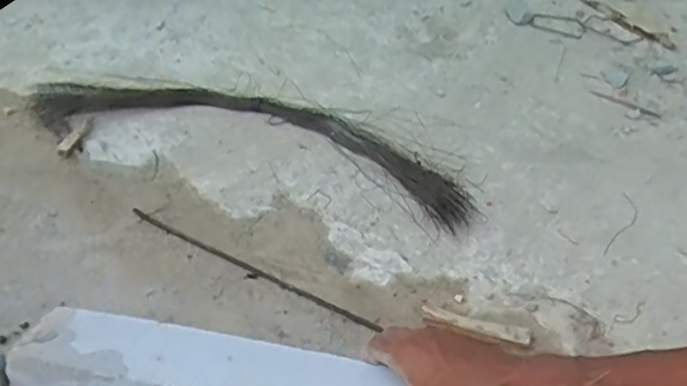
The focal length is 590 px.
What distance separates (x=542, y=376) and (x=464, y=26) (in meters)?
1.099

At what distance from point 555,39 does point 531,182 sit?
0.489 meters

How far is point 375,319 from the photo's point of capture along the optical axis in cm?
78.6

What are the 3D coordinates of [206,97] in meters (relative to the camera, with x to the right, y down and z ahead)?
(-0.257, -0.180, 1.117)

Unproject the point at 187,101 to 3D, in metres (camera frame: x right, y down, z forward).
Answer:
(-0.292, -0.171, 1.113)

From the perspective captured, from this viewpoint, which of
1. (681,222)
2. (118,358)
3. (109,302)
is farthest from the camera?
(681,222)

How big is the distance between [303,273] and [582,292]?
39.3cm

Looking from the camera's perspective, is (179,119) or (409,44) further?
(409,44)

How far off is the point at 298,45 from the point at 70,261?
672mm

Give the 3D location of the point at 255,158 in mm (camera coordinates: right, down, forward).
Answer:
(-150, -59, 1014)

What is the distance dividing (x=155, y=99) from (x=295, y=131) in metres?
0.278

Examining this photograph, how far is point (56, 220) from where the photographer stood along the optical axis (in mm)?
888

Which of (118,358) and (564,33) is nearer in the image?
(118,358)

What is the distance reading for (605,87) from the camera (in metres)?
1.211

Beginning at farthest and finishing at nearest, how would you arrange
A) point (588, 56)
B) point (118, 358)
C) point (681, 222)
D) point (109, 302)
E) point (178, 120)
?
point (588, 56) → point (178, 120) → point (681, 222) → point (109, 302) → point (118, 358)

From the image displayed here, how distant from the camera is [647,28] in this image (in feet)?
4.541

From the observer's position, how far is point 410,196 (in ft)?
3.113

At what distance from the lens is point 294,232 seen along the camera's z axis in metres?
0.890

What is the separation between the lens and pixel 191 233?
2.879ft

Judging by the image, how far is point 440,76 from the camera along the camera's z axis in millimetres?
1224

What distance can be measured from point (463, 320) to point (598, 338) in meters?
0.181

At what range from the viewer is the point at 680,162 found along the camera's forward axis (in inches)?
41.69

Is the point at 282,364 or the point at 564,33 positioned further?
the point at 564,33
